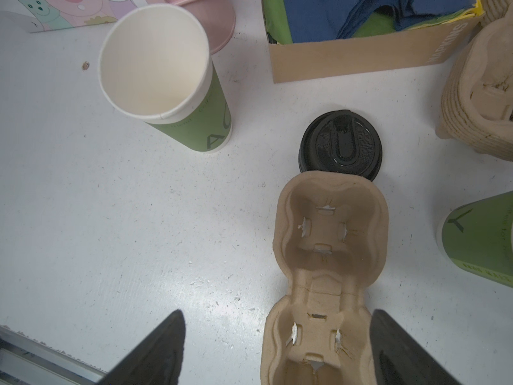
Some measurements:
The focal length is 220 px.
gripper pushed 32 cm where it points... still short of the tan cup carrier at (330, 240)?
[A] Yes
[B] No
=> [B]
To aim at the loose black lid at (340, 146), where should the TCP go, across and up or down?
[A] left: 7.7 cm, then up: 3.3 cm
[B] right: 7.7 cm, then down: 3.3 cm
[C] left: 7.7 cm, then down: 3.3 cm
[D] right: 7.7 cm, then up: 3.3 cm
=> [D]
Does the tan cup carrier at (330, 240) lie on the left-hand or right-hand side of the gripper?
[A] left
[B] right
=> [B]
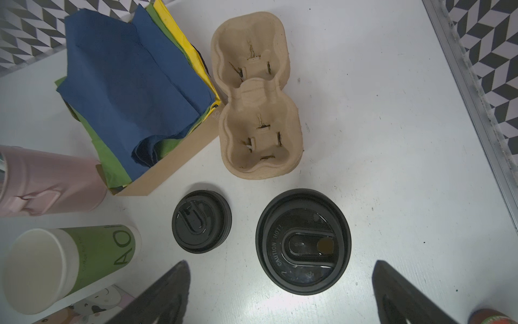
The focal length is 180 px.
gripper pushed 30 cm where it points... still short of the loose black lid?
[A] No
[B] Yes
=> [A]
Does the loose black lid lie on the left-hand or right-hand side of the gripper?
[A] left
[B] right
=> [A]
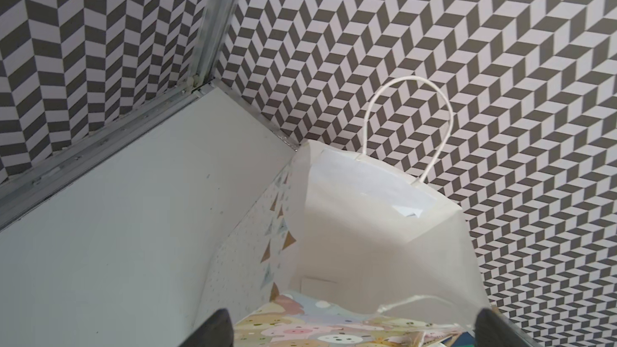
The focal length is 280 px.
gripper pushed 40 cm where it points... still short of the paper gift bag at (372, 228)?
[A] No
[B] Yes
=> [A]
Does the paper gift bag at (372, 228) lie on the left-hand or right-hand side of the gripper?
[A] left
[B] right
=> [B]
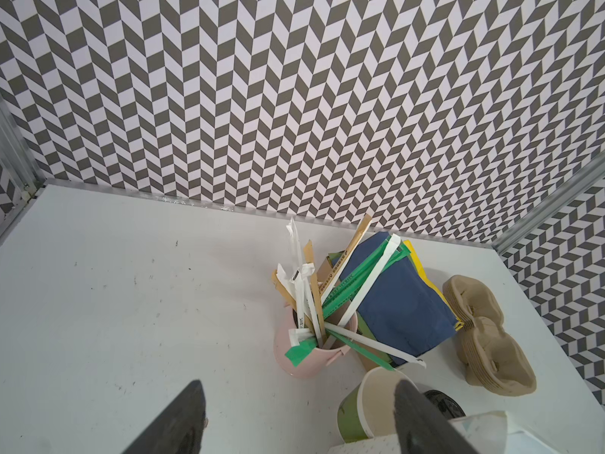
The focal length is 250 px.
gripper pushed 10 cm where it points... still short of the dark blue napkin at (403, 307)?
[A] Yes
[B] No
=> [A]
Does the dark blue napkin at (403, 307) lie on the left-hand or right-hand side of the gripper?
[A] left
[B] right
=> [B]
